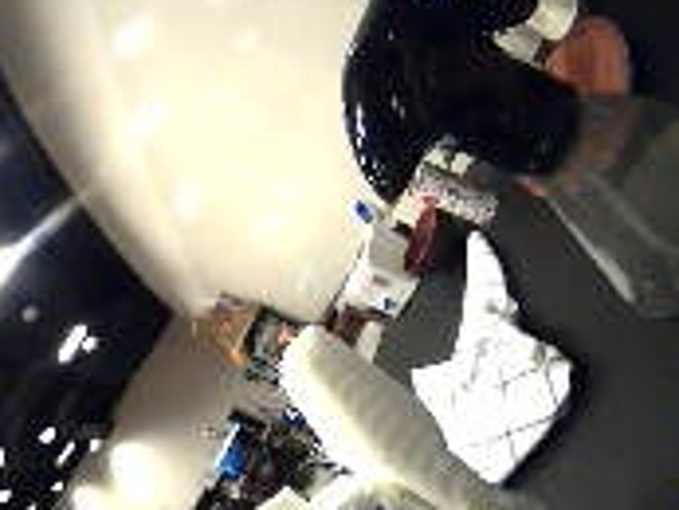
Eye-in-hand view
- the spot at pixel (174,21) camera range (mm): 657
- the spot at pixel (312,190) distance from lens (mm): 1162
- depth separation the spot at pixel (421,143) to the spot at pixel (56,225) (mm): 2480
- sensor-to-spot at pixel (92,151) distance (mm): 1793
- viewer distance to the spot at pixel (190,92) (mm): 892
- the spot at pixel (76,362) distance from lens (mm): 3359
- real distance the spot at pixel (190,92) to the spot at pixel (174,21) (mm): 277
